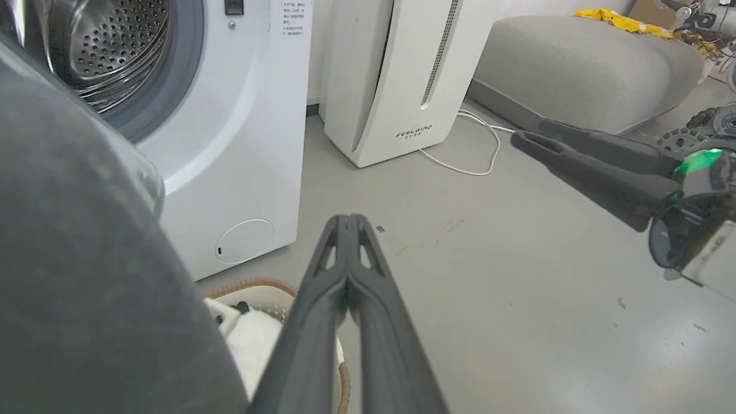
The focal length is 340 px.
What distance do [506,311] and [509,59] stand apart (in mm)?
1037

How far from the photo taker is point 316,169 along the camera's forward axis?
0.96 meters

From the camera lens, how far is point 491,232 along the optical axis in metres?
0.90

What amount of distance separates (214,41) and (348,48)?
49.8 cm

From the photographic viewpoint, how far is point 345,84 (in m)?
0.89

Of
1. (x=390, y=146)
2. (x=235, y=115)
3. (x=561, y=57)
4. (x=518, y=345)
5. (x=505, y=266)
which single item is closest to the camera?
(x=235, y=115)

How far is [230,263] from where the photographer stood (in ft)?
2.09

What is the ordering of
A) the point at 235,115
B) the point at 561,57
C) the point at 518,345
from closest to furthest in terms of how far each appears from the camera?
the point at 235,115
the point at 518,345
the point at 561,57

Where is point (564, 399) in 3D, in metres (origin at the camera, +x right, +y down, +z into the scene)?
(0.354, 0.347, 0.608)

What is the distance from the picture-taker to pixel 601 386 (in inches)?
25.07

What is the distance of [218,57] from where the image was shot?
40.5cm

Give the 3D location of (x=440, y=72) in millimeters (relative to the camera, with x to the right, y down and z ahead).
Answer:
(186, -352, 882)

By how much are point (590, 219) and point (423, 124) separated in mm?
577

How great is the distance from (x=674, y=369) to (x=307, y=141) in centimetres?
105.7

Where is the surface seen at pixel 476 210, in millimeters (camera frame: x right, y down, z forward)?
(301, 9, 958)

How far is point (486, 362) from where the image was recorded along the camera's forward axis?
63.4 centimetres

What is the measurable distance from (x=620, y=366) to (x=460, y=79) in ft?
2.54

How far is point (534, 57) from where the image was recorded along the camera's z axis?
1.25m

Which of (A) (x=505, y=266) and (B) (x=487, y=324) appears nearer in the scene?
(B) (x=487, y=324)

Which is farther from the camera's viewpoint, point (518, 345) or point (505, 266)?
point (505, 266)

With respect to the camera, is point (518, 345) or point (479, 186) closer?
point (518, 345)

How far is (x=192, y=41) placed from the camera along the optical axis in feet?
1.24

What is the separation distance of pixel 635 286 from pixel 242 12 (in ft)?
3.38
